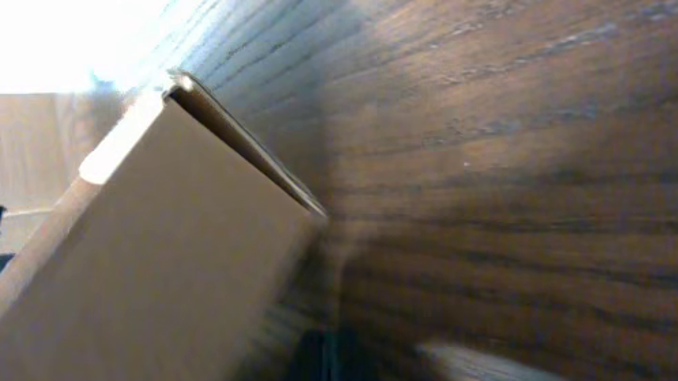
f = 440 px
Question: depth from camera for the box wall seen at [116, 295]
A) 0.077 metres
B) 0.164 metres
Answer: A) 0.077 metres

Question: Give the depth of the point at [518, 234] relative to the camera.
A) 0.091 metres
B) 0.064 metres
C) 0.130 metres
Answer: B) 0.064 metres

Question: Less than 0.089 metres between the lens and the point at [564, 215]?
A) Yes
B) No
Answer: A) Yes

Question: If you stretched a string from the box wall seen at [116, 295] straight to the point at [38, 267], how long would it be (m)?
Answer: 0.013 metres

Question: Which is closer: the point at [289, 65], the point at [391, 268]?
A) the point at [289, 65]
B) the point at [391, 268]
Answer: B) the point at [391, 268]

